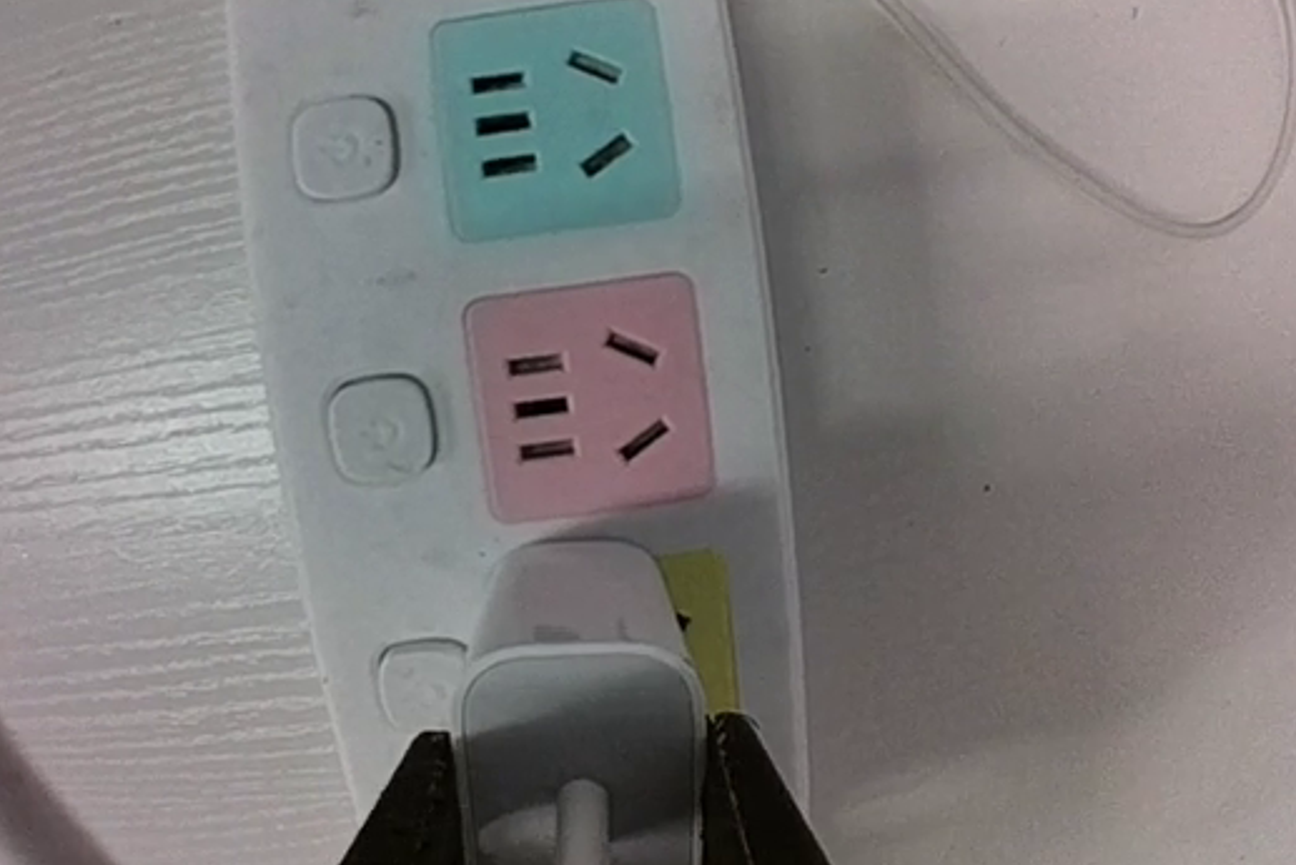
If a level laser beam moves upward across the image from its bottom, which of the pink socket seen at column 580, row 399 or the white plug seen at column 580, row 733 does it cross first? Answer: the white plug
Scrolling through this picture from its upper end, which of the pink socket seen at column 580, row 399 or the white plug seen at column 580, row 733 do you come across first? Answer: the pink socket
